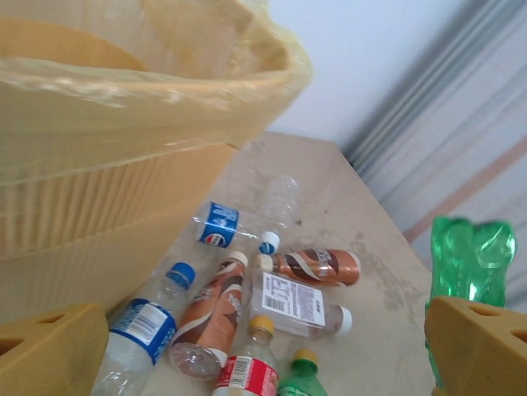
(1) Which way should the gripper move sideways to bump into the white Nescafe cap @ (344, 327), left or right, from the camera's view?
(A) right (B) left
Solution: (A) right
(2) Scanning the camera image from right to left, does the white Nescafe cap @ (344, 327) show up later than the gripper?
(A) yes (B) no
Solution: (B) no
